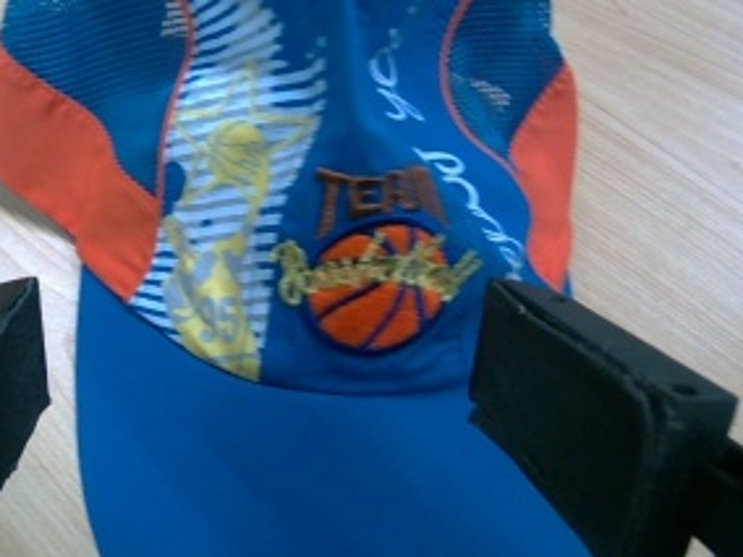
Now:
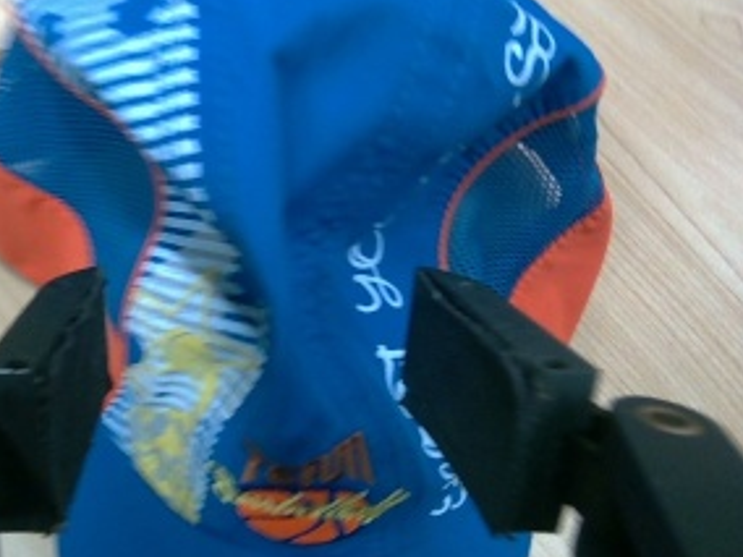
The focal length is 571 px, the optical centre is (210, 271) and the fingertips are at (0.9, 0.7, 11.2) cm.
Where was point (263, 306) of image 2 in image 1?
[315, 58]
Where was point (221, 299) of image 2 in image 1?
[267, 77]
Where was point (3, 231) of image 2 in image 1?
[15, 149]
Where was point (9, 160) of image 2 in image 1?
[26, 57]
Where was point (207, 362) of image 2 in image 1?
[258, 152]
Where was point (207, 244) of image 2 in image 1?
[246, 43]
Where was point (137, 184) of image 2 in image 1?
[163, 40]
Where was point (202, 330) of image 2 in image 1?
[251, 112]
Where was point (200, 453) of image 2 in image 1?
[256, 267]
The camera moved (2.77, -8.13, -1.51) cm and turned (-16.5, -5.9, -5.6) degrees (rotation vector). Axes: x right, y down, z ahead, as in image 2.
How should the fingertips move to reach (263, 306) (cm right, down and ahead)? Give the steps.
Same point in image 1: (315, 58)
Lens distortion: small
With the camera's turn undone = (315, 58) rotated by (16.5, 5.9, 5.6) degrees = (435, -151)
Shift in y = -151 - 306 = -457 px
Pixels from centre = -151 - 271 = -422 px
Depth = (focal length * move down - pixels from centre * move ahead) / shift = (571 * (-8.13) - (-422) * (-1.51)) / (-457) = (-4642.23 - 637.22) / (-457) = -5279.45 / (-457) = 11.6 cm
Right of the camera = (x - centre x) * depth / focal length = (263 - 210) * 11.6 / 571 = 1.1 cm
Down from the camera = (y - centre y) * depth / focal length = (306 - 271) * 11.6 / 571 = 0.7 cm
From the fingertips = (right, down, depth) - fingertips = (1.1, 0.7, 11.6) - (0.9, 0.7, 11.2) = (0.2, 0.0, 0.4) cm
Between the fingers? yes
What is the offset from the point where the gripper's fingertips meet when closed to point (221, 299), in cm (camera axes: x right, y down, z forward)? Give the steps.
Same point in image 1: (267, 77)
Lens distortion: small
With the camera's turn undone = (267, 77) rotated by (16.5, 5.9, 5.6) degrees = (373, -128)
Shift in y = -128 - 299 = -427 px
Pixels from centre = -128 - 271 = -399 px
Depth = (focal length * move down - pixels from centre * move ahead) / shift = (571 * (-8.13) - (-399) * (-1.51)) / (-427) = (-4642.23 - 602.49) / (-427) = -5244.72 / (-427) = 12.3 cm
Right of the camera = (x - centre x) * depth / focal length = (221 - 210) * 12.3 / 571 = 0.2 cm
Down from the camera = (y - centre y) * depth / focal length = (299 - 271) * 12.3 / 571 = 0.6 cm
From the fingertips = (right, down, depth) - fingertips = (0.2, 0.6, 12.3) - (0.9, 0.7, 11.2) = (-0.7, -0.1, 1.1) cm
Between the fingers? maybe
